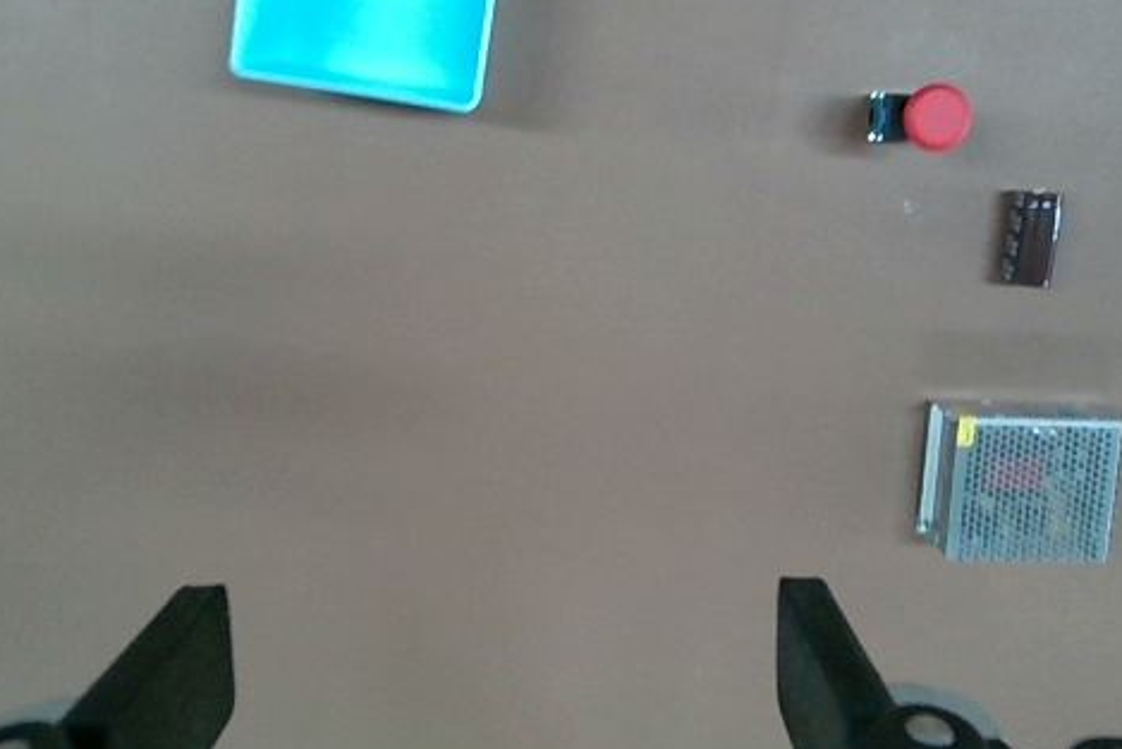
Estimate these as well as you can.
- For a two-finger grasp, how wide is the red button at x=938, y=111?
(A) 4.0 cm
(B) 15.2 cm
(C) 7.8 cm
- A
- From this vantage point, how far off is the red button at x=938, y=111?
(A) 52.7 cm
(B) 100.6 cm
(C) 192.1 cm
- A
